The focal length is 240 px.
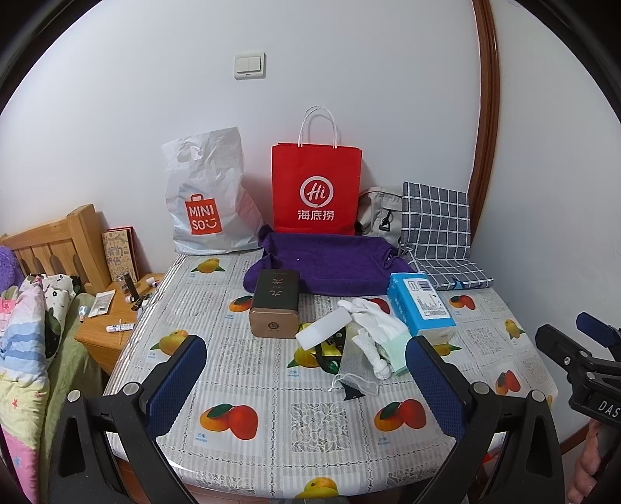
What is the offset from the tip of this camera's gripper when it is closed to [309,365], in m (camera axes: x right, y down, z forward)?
(0.005, 0.119, 0.228)

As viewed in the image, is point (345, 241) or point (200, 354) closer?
point (200, 354)

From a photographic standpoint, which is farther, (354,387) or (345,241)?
(345,241)

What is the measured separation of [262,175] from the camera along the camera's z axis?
669 mm

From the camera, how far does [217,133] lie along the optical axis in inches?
16.20

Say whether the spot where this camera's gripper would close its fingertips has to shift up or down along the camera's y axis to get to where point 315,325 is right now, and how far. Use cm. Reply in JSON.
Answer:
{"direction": "down", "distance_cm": 4.3}

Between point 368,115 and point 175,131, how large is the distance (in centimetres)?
58.5

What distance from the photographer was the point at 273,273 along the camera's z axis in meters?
0.455

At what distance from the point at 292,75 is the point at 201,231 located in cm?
50.3

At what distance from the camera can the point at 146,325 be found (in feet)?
1.279

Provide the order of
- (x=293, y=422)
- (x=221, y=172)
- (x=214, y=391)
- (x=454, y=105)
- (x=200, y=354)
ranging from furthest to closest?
(x=454, y=105) → (x=221, y=172) → (x=214, y=391) → (x=293, y=422) → (x=200, y=354)

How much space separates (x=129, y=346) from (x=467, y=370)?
63.1cm

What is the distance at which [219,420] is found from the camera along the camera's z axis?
0.881 feet

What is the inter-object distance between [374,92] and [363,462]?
844 millimetres

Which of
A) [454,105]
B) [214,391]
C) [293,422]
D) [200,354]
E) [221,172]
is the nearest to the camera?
[200,354]

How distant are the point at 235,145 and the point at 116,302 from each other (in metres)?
0.685

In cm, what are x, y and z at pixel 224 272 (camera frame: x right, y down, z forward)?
(-19.6, 0.8, 54.7)

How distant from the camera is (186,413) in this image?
26.6cm

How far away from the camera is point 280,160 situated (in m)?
0.543

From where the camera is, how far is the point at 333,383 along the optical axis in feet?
1.072

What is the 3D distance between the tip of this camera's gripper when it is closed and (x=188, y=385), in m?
0.070

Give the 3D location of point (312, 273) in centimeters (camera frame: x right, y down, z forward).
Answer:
(1.4, 0.9, 55.9)

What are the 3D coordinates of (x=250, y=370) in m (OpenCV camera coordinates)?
(-0.088, 0.158, 0.342)

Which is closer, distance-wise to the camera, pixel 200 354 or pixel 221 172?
pixel 200 354

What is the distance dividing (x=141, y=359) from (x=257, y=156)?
60.0cm

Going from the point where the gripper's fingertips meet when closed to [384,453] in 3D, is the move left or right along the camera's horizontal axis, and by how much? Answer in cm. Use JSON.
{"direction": "right", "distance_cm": 10.4}

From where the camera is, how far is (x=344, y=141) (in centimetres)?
62.8
